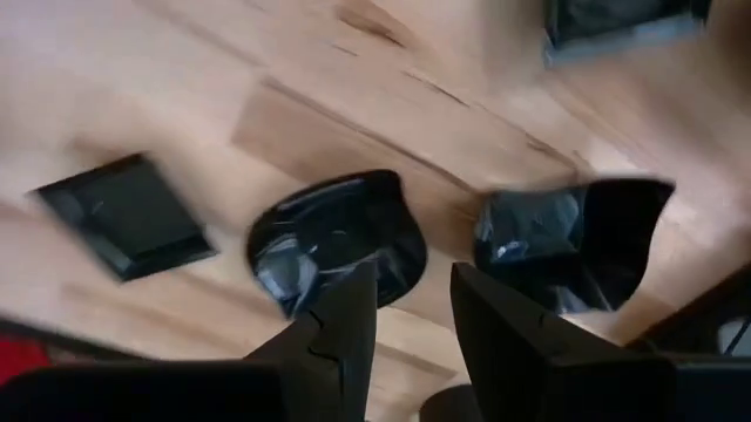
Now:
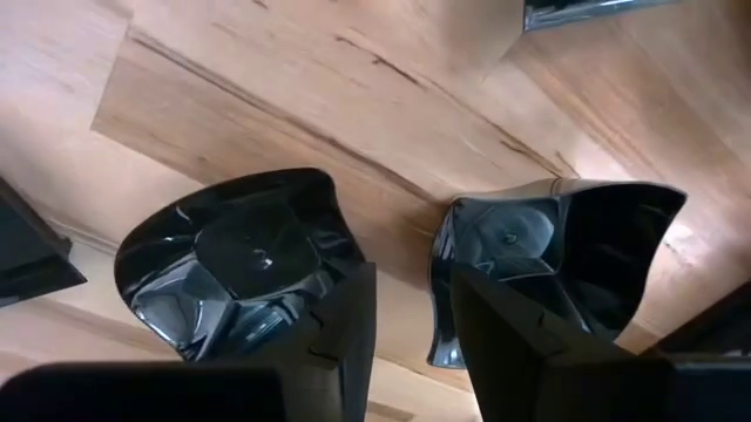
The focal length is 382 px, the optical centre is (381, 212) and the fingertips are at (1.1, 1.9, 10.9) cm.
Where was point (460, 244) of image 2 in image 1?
[496, 228]
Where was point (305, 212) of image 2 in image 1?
[378, 203]
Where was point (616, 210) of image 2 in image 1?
[621, 197]
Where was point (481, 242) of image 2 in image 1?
[514, 225]
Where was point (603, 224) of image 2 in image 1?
[611, 208]
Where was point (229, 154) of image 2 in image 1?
[324, 160]
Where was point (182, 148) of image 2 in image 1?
[290, 156]
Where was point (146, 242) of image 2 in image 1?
[262, 226]
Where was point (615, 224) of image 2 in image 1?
[620, 208]
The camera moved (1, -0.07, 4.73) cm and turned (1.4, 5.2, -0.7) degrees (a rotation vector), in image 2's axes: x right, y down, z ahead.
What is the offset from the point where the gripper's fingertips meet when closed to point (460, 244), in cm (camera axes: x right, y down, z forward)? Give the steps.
Match in image 1: (496, 228)
Lens distortion: small
Without the rotation = (496, 228) rotated by (-1.4, -5.2, 0.7) degrees = (459, 238)
Shift in y = 238 - 244 = -6 px, too small to triangulate
Estimated depth ≈ 14.7 cm
Right of the camera = (x - centre x) * depth / focal length = (460 - 381) * 14.7 / 382 = 3.0 cm
Down from the camera = (y - centre y) * depth / focal length = (244 - 212) * 14.7 / 382 = 1.2 cm
Offset = (right, down, depth) - fingertips = (3.0, 1.2, 14.7) - (1.1, 1.9, 10.9) = (1.9, -0.7, 3.8) cm
Between the fingers? no
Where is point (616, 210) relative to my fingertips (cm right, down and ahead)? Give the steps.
Match in image 1: (621, 197)
Lens distortion: small
Without the rotation = (621, 197) rotated by (-1.4, -5.2, 0.7) degrees = (575, 209)
Shift in x = 575 - 616 = -41 px
Pixels from centre = 575 - 381 = 194 px
Depth = (focal length * move right - pixels from centre * move ahead) / shift = (382 * 1 - 194 * 4.73) / (-41) = (382 - 917.62) / (-41) = -535.62 / (-41) = 13.1 cm
Right of the camera = (x - centre x) * depth / focal length = (616 - 381) * 13.1 / 382 = 8.1 cm
Down from the camera = (y - centre y) * depth / focal length = (210 - 212) * 13.1 / 382 = -0.1 cm
Offset = (right, down, depth) - fingertips = (8.1, -0.1, 13.1) - (1.1, 1.9, 10.9) = (7.0, -2.0, 2.2) cm
Between the fingers? no
